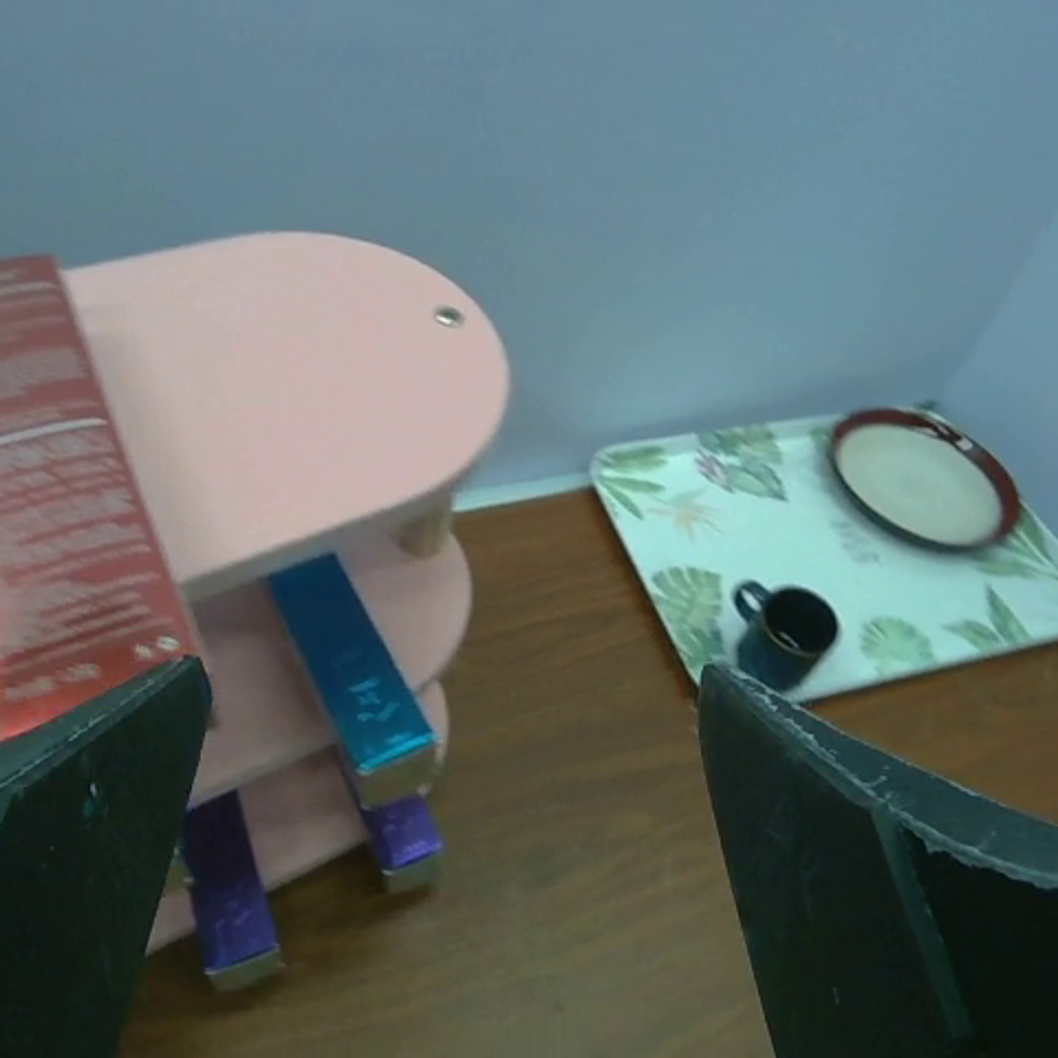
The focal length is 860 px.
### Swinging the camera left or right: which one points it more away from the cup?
Left.

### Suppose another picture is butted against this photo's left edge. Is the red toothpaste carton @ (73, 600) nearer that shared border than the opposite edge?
Yes.

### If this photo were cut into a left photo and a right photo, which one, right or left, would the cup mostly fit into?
Right.

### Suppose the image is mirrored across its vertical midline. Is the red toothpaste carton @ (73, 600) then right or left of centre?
Right.

